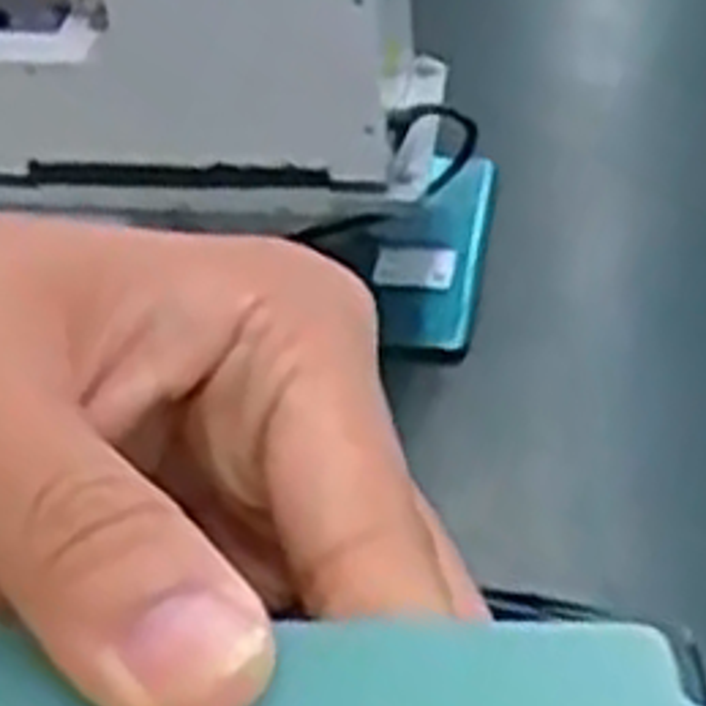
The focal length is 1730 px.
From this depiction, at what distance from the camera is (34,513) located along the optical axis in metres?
0.204

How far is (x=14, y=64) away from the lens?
2.685 feet

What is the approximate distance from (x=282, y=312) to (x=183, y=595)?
0.152ft

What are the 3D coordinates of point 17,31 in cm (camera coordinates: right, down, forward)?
(-16.1, -15.5, 82.6)

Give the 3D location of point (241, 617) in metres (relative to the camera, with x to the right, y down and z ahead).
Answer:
(-0.013, 0.030, 0.199)

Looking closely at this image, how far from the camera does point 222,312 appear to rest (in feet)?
0.757

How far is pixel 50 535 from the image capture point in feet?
0.665

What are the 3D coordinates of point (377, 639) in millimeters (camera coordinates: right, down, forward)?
(3, 33, 203)

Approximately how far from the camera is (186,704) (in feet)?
0.636

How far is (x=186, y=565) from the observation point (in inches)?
7.97

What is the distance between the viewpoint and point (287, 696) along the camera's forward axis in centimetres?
19.6

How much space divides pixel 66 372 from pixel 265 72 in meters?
0.577

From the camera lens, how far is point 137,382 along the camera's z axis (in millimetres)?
228

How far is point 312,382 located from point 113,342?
2.7cm

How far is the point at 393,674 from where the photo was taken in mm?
196
